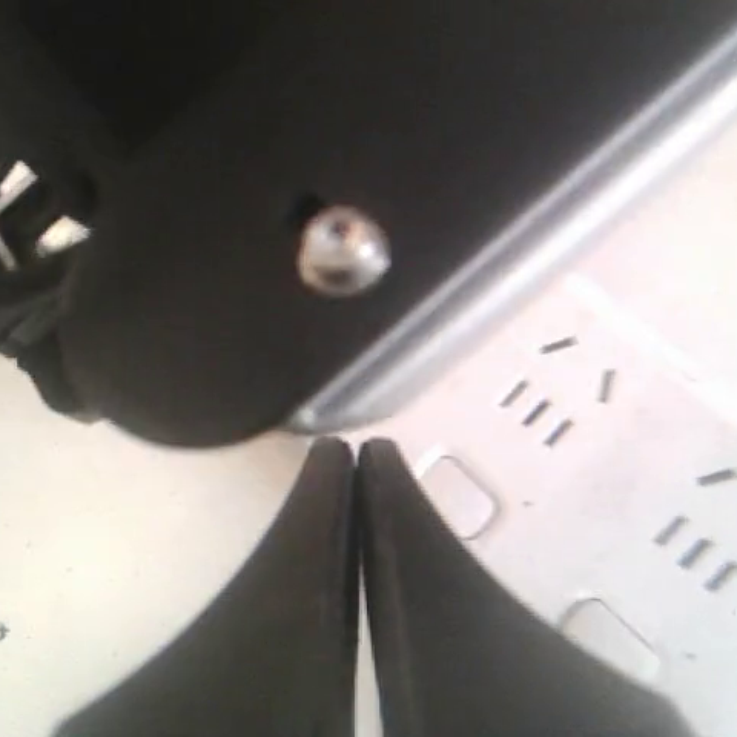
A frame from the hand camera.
Compared with the jaws, the power strip is off to the right.
Depth-wise, along the approach, the power strip lies in front of the fingers by 63 millimeters.
